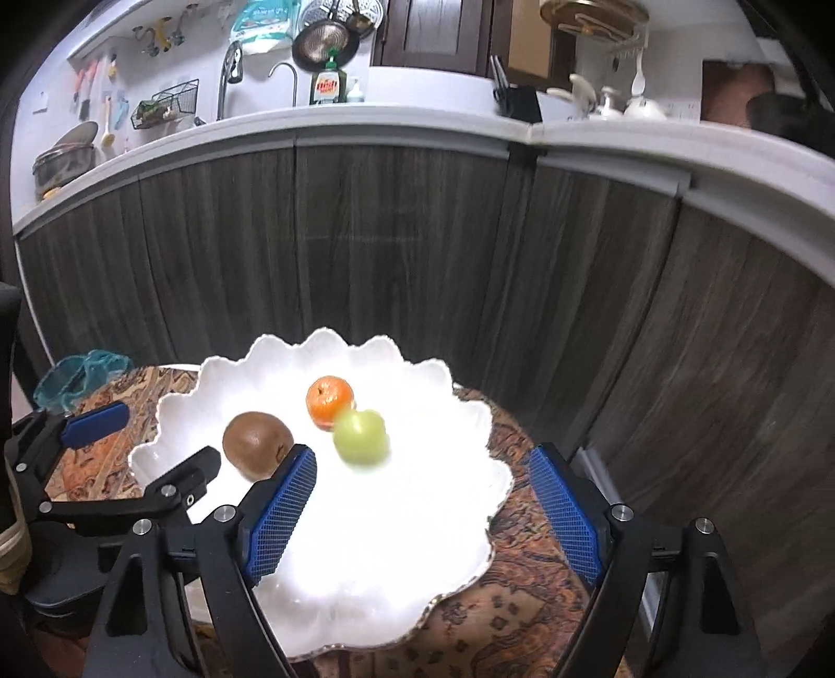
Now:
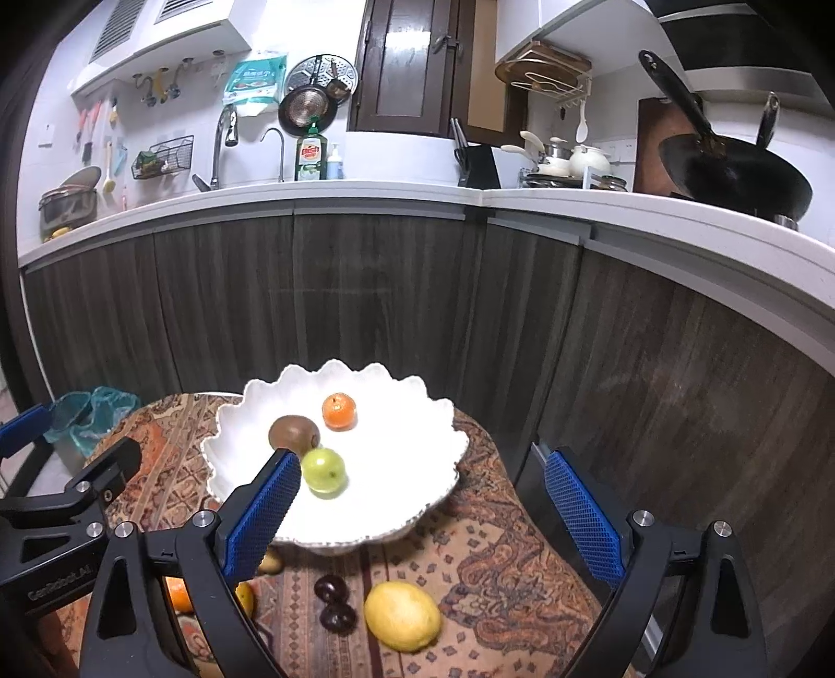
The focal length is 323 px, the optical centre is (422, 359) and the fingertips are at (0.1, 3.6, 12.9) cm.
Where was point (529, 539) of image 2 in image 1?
[574, 615]
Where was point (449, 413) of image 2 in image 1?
[485, 426]
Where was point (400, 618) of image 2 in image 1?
out of view
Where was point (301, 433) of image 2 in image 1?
[262, 444]
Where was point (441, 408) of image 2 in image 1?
[473, 414]
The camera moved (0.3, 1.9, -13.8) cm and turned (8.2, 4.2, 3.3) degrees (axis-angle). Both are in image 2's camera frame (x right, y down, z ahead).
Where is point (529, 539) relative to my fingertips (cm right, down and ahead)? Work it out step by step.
Same point in image 1: (574, 615)
Lens distortion: too large to triangulate
Depth ≈ 27.6 cm
Right of the camera ≈ 10.8 cm
Down from the camera ≈ 18.2 cm
Offset = (right, down, depth) - fingertips = (10.8, 18.2, 27.6) - (0.1, 3.6, 12.9) = (10.7, 14.6, 14.7) cm
Would closing now pinch that exact spot? no
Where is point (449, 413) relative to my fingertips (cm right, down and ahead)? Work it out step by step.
Same point in image 1: (485, 426)
Lens distortion: small
Corrected for the turn = (485, 426) rotated by (-8.2, -4.2, -3.3) degrees = (468, 472)
Disparity in y = 472 - 413 = 59 px
Pixels from centre = 472 - 359 = 113 px
Depth = (focal length · move down - pixels from centre · move ahead) / disparity = (323 · 1.9 - 113 · (-13.8)) / 59 = (613.7 - (-1559.4)) / 59 = 2173.1 / 59 = 36.8 cm
Right of the camera ≈ 3.2 cm
Down from the camera ≈ 6.3 cm
Offset = (right, down, depth) - fingertips = (3.2, 6.3, 36.8) - (0.1, 3.6, 12.9) = (3.1, 2.7, 23.9) cm
Would closing now pinch that exact spot? no
